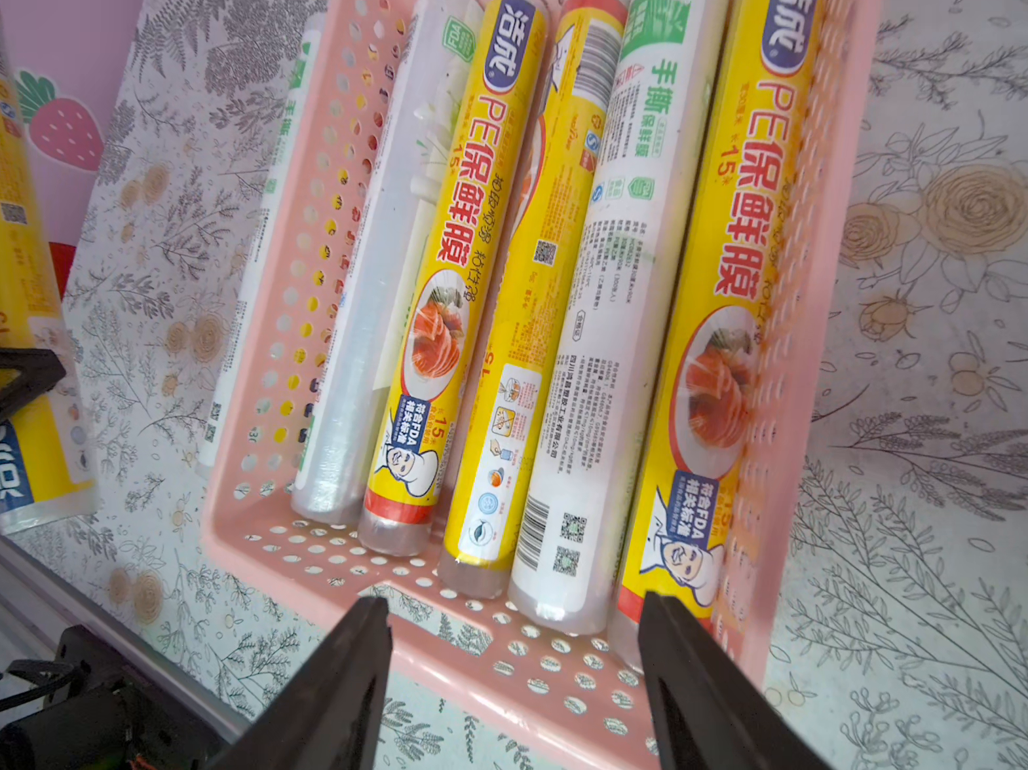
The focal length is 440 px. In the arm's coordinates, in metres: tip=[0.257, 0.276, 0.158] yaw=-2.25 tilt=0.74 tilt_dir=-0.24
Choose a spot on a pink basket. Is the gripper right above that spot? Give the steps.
Pink basket: at (543, 684)
Going straight down, the gripper lands at: (604, 550)
Gap right in the picture ≈ -0.022 m
Gap up in the picture ≈ -0.046 m
Picture right, in the arm's axes = (cos(yaw), sin(yaw)) = (cos(-2.25), sin(-2.25)) = (-0.628, -0.778)
Picture up, in the arm's axes = (-sin(yaw), cos(yaw)) = (0.778, -0.628)
Move = gap right × picture right + gap up × picture up = -0.022 × (-0.628, -0.778) + (-0.046) × (0.778, -0.628) = (-0.022, 0.046) m
Goal = tip + move = (0.257, 0.276) + (-0.022, 0.046) = (0.235, 0.322) m
Length of the move = √((-0.022)² + 0.046²) = 0.051 m
Lined up (within 0.02 m)? 0.051 ≥ 0.02, so no
